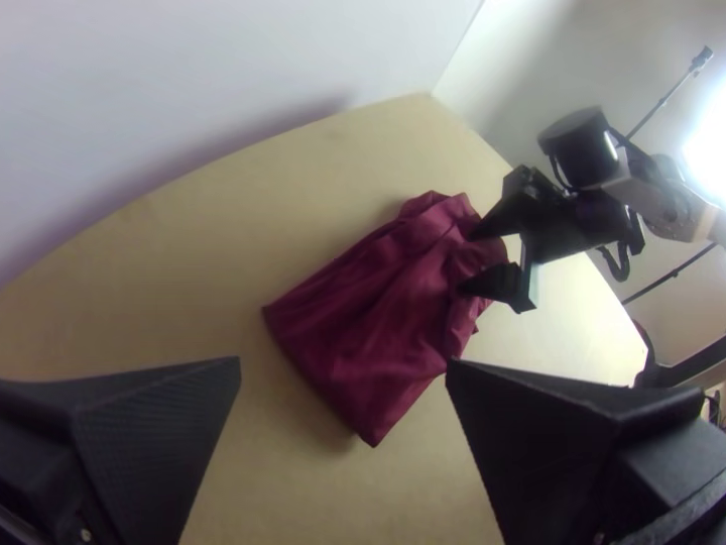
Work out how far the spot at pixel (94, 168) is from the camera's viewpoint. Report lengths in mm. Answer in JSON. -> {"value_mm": 371}
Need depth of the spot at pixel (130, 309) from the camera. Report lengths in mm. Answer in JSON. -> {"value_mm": 304}
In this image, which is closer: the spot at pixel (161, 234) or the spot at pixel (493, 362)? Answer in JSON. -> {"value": "spot at pixel (161, 234)"}
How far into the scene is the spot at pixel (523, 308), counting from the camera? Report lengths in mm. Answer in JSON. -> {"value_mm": 308}
